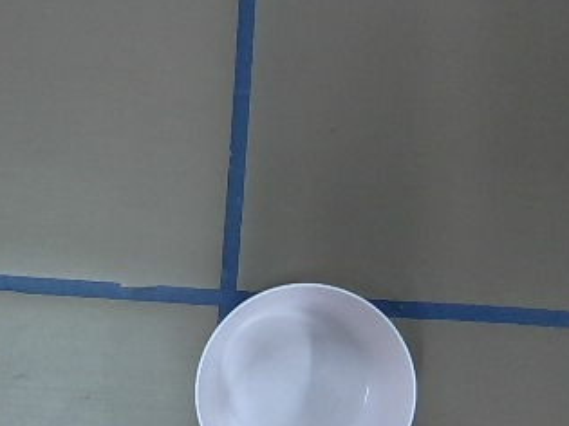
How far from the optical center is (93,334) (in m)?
0.49

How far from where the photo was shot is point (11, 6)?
49.0 centimetres

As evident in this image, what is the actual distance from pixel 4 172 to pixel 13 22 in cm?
8.7

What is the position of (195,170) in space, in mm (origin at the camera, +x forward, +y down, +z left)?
(499, -25, 52)

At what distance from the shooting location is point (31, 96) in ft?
1.61

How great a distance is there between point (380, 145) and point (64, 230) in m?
0.19

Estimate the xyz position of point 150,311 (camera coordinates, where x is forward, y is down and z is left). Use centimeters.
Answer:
(49.6, 5.8, 7.9)

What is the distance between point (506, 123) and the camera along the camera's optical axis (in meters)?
0.52

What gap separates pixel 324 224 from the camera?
1.659 feet

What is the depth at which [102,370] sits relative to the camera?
1.615 feet

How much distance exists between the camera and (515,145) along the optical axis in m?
0.52

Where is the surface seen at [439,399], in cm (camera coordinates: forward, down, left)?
(51.0, 11.2, -9.3)

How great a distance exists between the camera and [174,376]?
0.50 metres

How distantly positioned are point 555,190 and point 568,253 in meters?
0.04

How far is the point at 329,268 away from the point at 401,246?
44 millimetres

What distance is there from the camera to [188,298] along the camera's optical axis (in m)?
0.50

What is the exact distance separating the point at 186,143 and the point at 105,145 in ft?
0.16

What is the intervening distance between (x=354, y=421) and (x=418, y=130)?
6.87 inches
